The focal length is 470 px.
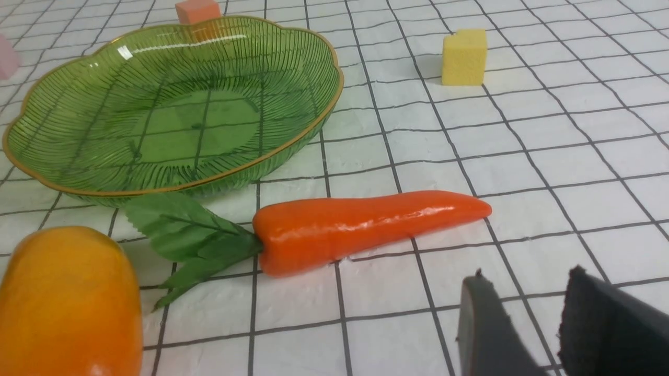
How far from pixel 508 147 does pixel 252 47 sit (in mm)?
258

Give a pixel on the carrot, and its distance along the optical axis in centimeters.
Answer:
(366,222), 27.7 centimeters

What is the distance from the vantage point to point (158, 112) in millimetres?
425

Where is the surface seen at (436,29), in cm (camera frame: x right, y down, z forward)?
(9.9, -18.0, 51.3)

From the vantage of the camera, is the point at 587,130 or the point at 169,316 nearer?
the point at 169,316

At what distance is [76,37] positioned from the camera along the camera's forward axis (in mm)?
578

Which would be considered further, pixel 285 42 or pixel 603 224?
pixel 285 42

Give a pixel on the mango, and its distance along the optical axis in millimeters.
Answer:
(67, 303), 210 millimeters

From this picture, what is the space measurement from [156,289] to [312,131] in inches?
5.77

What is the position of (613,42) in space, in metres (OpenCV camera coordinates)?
(0.265, -0.153, 0.469)

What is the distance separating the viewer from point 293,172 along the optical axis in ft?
1.17

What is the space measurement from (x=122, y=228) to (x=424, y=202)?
20.3 cm

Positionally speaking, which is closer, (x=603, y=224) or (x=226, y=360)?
(x=226, y=360)

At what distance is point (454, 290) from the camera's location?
0.879 ft

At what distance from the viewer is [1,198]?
0.36m

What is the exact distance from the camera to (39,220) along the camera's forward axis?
33.5cm

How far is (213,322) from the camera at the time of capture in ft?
0.87

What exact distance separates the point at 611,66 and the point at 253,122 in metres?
0.33

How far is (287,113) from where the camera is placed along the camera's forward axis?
0.41m
